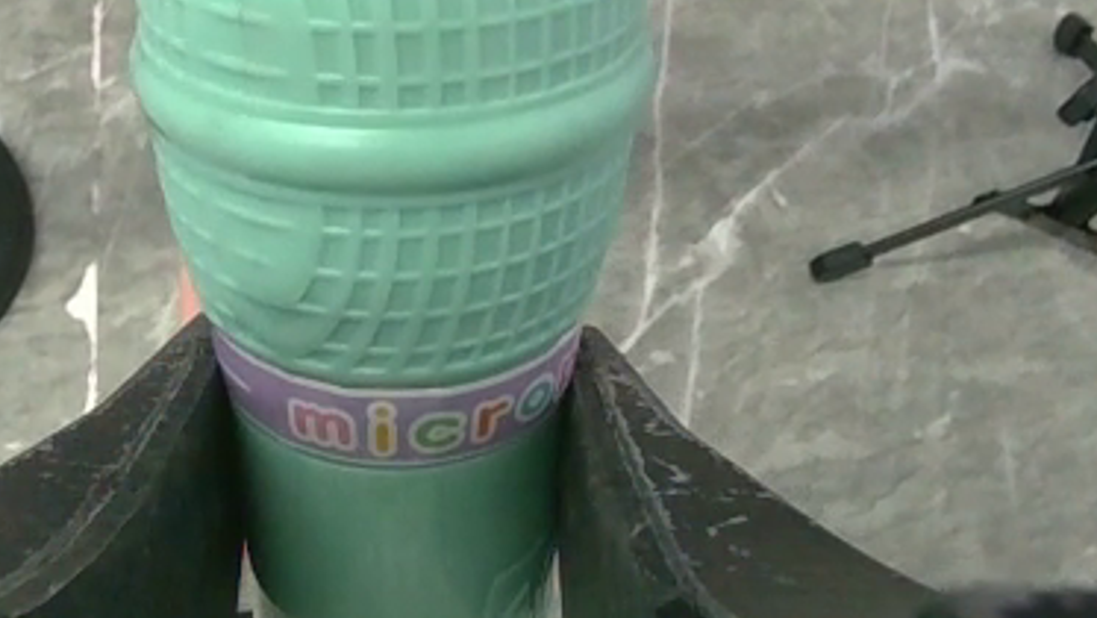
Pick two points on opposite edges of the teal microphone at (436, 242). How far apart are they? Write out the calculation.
Actual size ≈ 3.7 cm
Endpoints: (180, 242), (610, 242)
Size in the image = 610 − 180 = 430 px
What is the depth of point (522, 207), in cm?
10.3
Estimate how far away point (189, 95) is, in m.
0.098
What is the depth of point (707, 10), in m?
0.528
